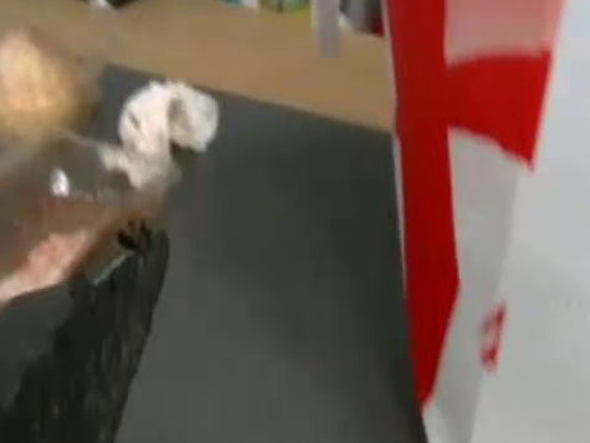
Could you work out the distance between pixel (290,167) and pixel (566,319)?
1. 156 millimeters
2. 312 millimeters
2.

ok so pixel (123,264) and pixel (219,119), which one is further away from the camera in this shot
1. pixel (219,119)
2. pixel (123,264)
1.

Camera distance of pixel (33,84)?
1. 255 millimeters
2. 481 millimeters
2.

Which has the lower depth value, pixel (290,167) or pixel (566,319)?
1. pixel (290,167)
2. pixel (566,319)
2.

